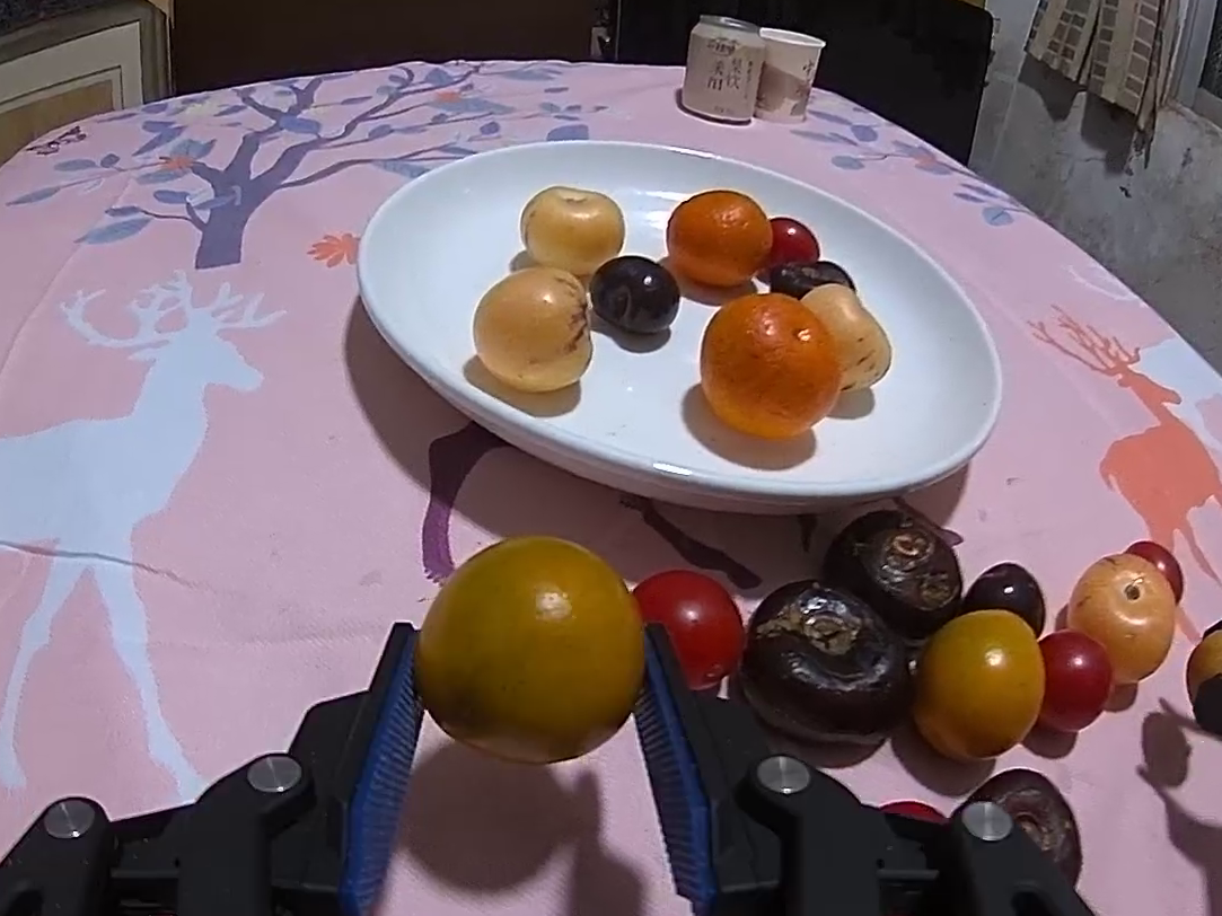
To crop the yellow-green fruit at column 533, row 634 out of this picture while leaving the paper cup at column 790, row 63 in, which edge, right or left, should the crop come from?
left
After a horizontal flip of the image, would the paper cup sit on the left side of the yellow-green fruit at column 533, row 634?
yes
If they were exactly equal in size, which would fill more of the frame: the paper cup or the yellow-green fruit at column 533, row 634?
the yellow-green fruit
